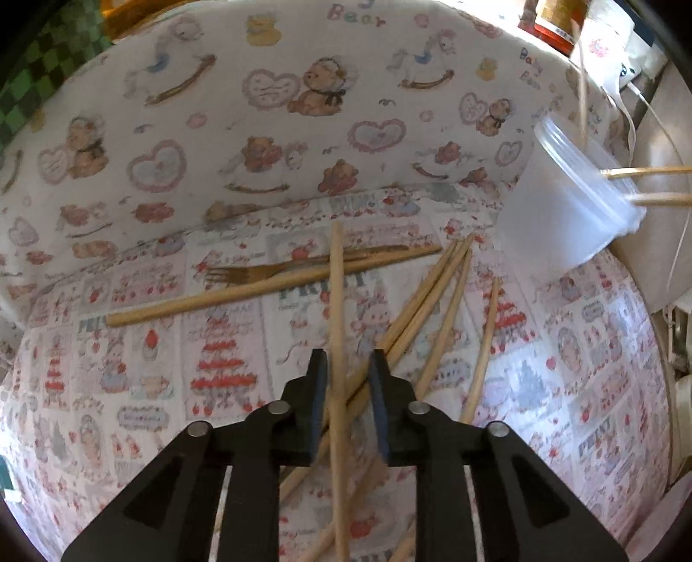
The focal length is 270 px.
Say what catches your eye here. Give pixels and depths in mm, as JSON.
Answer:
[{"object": "bronze metal fork", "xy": [258, 273], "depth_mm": 157}, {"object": "long pale wooden chopstick", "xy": [336, 303], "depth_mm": 144}, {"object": "cartoon-print tablecloth", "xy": [173, 346], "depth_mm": 133}]

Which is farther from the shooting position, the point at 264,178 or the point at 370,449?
the point at 264,178

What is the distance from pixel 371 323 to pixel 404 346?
0.074 ft

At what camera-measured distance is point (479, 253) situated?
0.17 meters

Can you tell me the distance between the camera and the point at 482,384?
13.2cm

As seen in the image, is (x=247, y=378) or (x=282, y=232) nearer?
(x=247, y=378)

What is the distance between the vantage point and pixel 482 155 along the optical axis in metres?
0.18

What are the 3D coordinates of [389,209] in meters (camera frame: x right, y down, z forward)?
(0.033, -0.058, 0.187)

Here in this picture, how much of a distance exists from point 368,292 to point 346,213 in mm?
62

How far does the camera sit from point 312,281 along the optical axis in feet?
0.52

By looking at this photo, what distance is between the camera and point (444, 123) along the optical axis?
0.14 meters

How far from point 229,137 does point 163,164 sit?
0.134ft

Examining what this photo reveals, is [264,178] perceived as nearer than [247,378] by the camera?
No

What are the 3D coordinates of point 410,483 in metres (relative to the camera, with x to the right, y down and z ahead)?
(0.034, 0.101, 0.107)

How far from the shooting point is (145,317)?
0.14 m

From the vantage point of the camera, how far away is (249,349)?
13.7 centimetres

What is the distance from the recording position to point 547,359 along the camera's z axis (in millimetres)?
139

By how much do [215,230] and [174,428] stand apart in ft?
0.44
